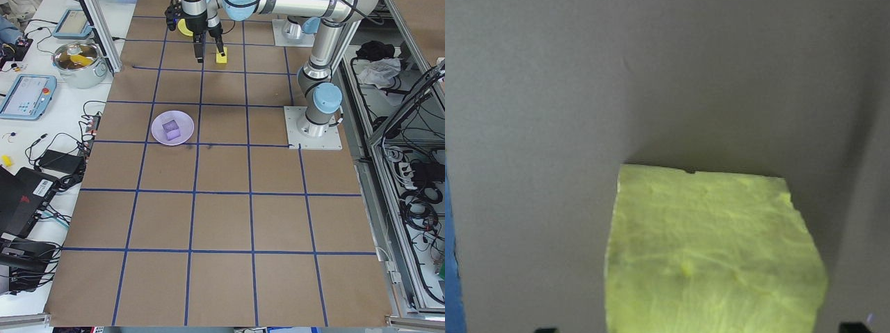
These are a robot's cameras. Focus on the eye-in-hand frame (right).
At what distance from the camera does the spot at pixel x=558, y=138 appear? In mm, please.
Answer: 167
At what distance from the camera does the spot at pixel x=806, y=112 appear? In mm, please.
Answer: 161
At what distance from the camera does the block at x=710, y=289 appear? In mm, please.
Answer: 122
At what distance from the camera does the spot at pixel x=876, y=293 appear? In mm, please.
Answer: 197
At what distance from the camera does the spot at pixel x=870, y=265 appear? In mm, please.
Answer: 191
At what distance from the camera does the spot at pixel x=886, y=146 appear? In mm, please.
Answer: 167
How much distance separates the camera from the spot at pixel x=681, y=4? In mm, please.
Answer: 146
